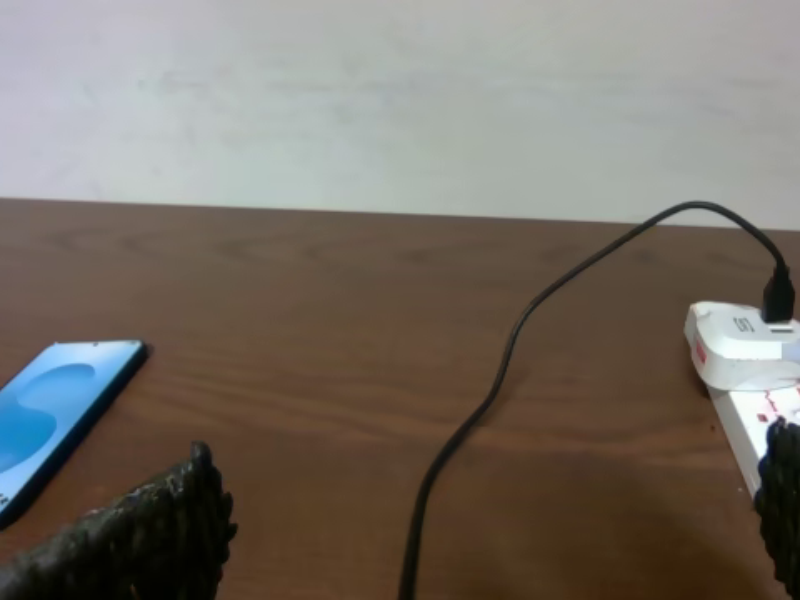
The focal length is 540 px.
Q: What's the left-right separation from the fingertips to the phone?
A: 0.274 m to the left
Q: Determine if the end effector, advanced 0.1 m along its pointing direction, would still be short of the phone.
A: yes
